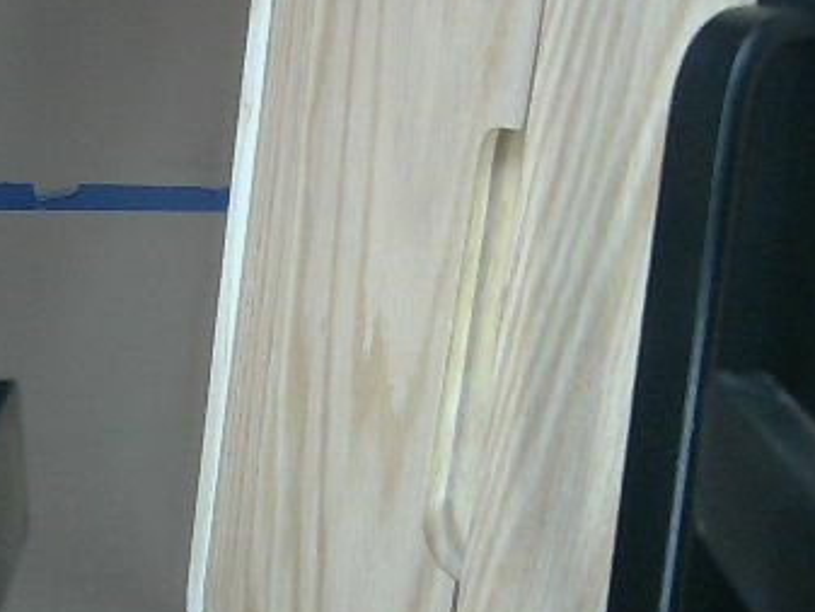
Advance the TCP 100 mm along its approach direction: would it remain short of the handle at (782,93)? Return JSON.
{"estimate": false}
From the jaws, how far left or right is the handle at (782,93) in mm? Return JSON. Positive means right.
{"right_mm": 78}
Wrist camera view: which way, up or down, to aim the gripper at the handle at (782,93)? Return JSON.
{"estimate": "up"}
